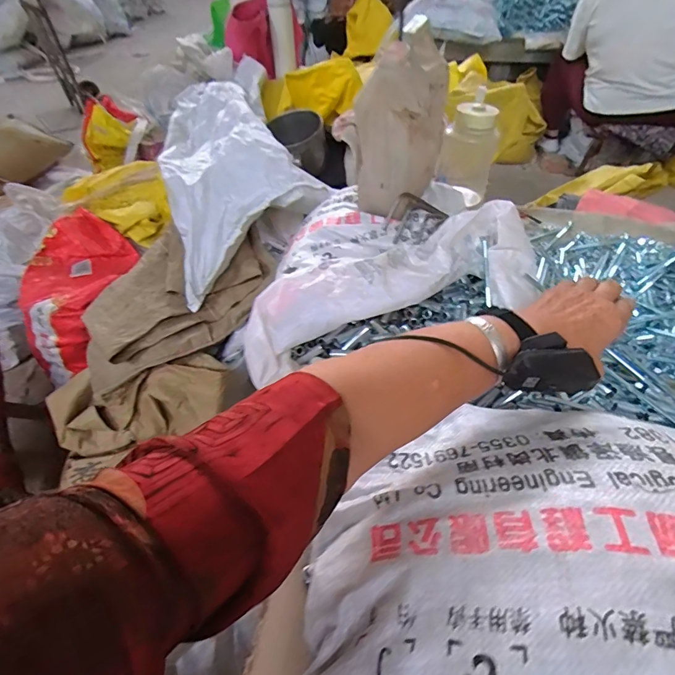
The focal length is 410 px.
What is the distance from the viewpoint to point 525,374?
1.013 ft

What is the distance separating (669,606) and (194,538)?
251 millimetres

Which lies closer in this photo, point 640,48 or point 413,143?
point 413,143

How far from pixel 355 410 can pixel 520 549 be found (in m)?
0.134

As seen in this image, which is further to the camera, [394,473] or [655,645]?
[394,473]

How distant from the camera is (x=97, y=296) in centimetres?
76.2

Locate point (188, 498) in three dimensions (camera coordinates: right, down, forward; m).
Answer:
(-0.070, 0.075, 0.190)

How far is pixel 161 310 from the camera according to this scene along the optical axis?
73.1cm

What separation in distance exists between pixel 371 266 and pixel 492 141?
349 millimetres

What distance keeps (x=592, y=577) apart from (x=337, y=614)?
16.0 centimetres

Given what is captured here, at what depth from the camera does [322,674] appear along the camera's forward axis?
25.9 centimetres

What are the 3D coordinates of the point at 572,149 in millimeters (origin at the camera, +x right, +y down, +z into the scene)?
(1151, -923, 1998)

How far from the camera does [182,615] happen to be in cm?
17.7

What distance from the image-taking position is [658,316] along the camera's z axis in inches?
21.87

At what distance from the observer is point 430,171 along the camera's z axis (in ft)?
2.107

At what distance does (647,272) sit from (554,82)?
187.9 cm

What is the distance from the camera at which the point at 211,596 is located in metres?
0.190

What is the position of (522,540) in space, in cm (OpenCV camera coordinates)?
(11.6, 12.8, 25.6)

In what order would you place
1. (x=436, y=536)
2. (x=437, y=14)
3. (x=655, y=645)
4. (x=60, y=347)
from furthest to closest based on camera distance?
(x=437, y=14)
(x=60, y=347)
(x=436, y=536)
(x=655, y=645)

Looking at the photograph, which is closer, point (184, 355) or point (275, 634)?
point (275, 634)

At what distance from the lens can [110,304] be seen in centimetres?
74.2

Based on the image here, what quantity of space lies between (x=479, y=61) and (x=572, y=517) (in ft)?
4.306

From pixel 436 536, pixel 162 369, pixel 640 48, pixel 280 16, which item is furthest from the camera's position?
pixel 640 48
